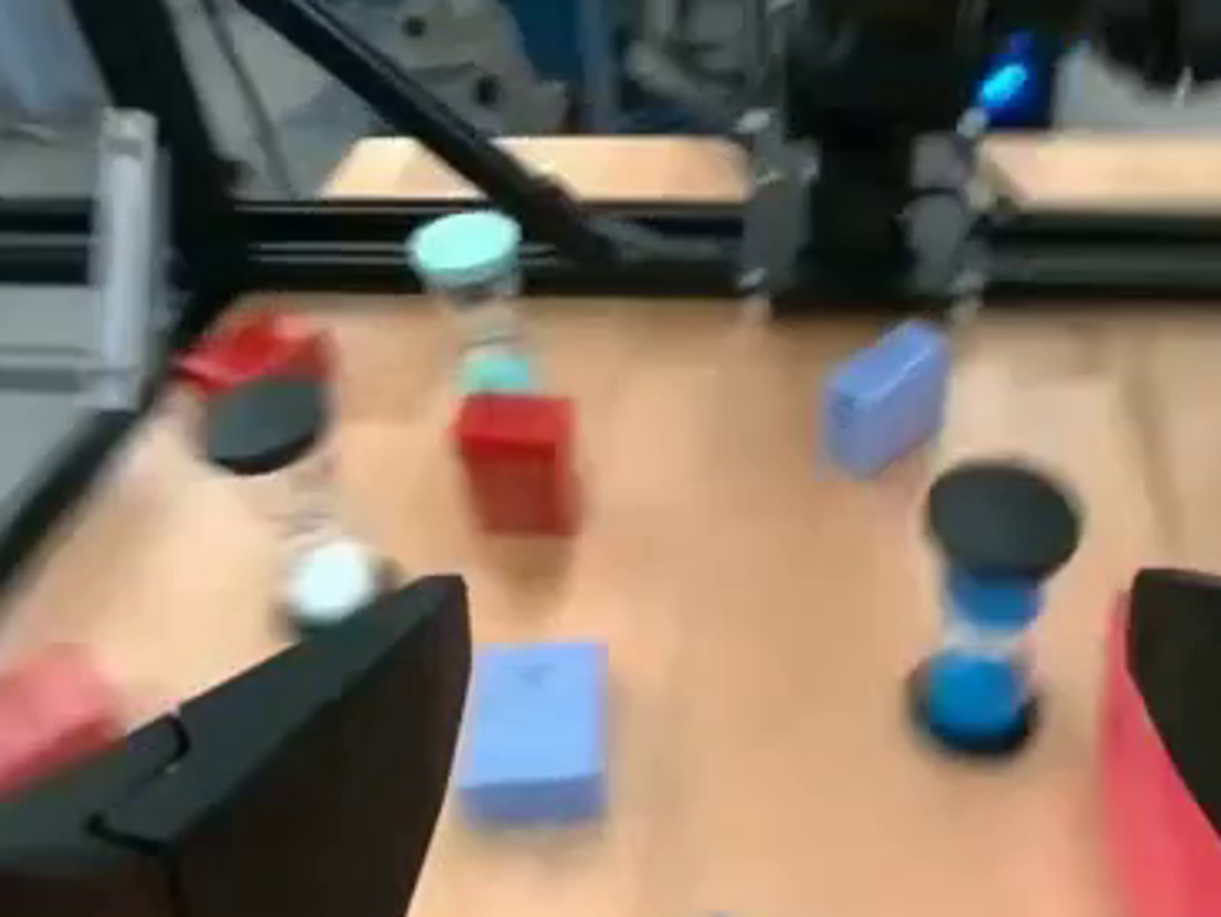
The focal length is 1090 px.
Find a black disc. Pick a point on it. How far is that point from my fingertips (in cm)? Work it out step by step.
Where the fingertips would meet: pixel (815, 625), depth ≈ 10.9 cm
Black disc: pixel (1001, 513), depth ≈ 32.1 cm
Ahead = object depth - fingertip depth = 32.1 - 10.9 = 21.2 cm
Right of the fingertips ≈ 7.5 cm
Down from the fingertips ≈ 0.3 cm
Total distance = √(ahead² + right² + down²) = √(21.2² + 7.5² + 0.3²) = 22.5 cm
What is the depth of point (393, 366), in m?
0.557
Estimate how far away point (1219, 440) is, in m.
0.487
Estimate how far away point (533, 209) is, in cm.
57.4
